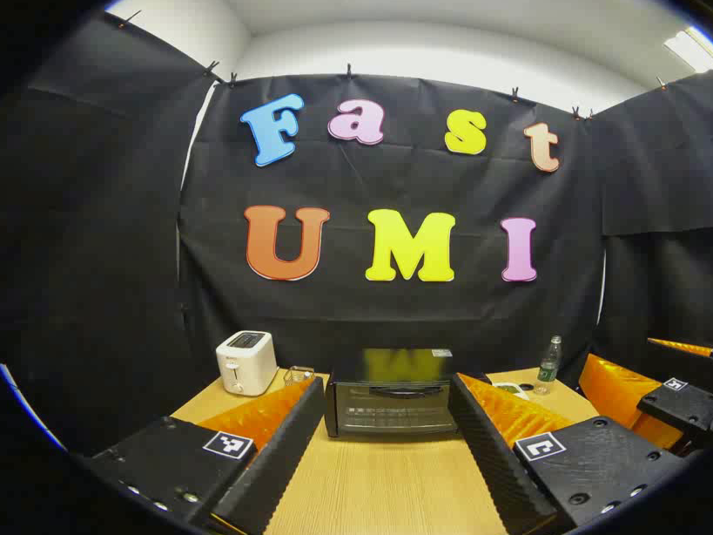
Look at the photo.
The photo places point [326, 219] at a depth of 93.7 centimeters.
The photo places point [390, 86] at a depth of 92.0 centimeters.
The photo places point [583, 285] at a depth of 81.5 centimeters.
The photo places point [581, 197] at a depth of 82.3 centimeters.
